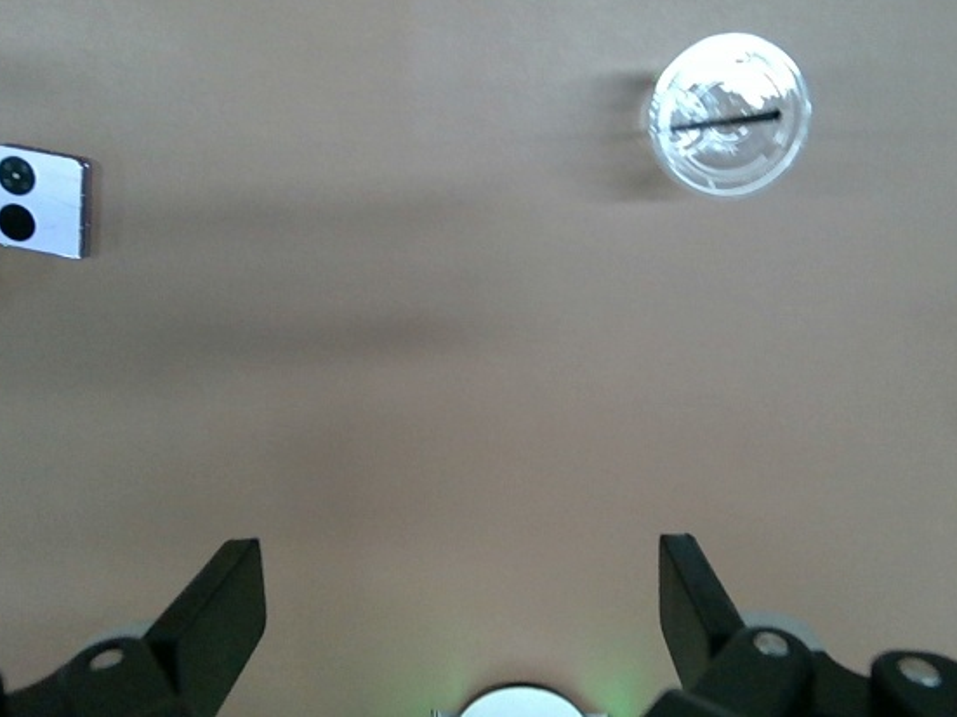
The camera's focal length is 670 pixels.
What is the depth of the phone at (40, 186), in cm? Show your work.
Real size ~ 8.8 cm
Edges: (37, 252), (42, 150)
Apparent size = sqrt((42 - 37)**2 + (252 - 150)**2) = 102 px
Depth = focal length * real size / apparent size = 670 * 8.8 / 102 = 57.8 cm
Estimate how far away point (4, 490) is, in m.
0.652
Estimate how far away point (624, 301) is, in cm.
58.8
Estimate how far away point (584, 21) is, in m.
0.529
